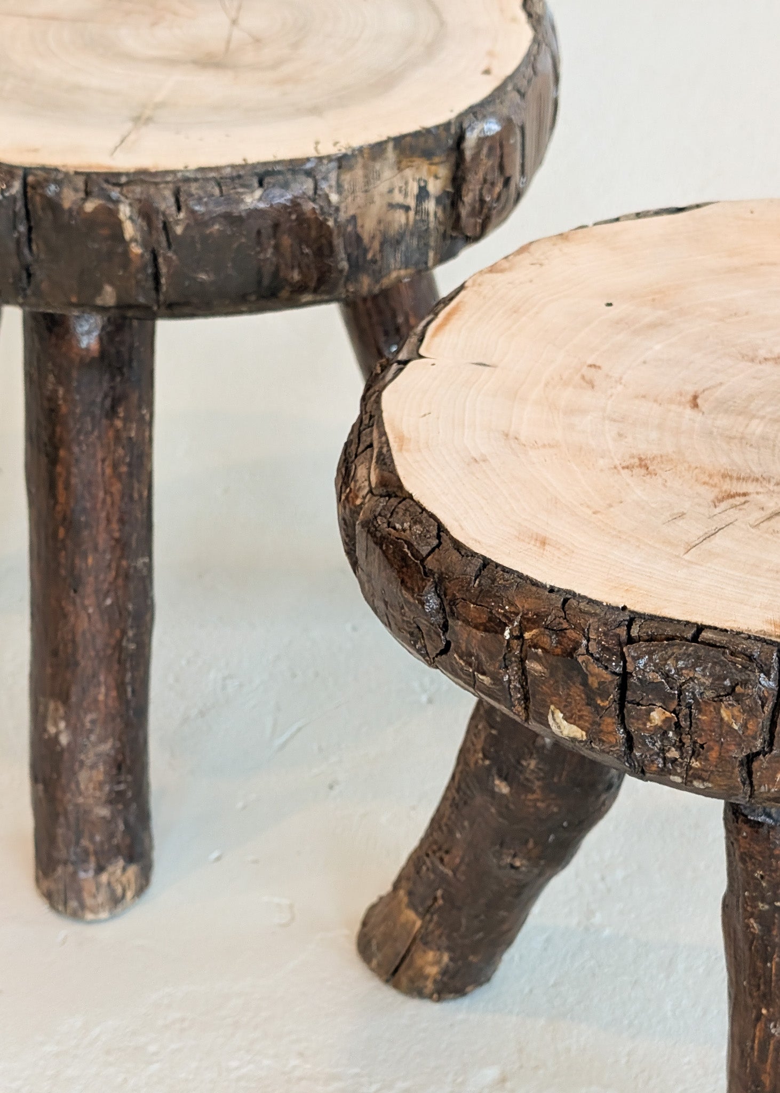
the leg foot @ 89,606 observed depth (millimeters)	912
the surface at 181,811 z distance from camera (millimeters)	1002
the surface at 654,913 vs the surface at 486,351 farther	surface at 654,913
the leg foot @ 89,606–the surface at 486,351 distance (millimeters)	240
depth to the surface at 456,109 (millimeters)	836
distance the surface at 654,913 to the surface at 181,811 (millimeters)	219
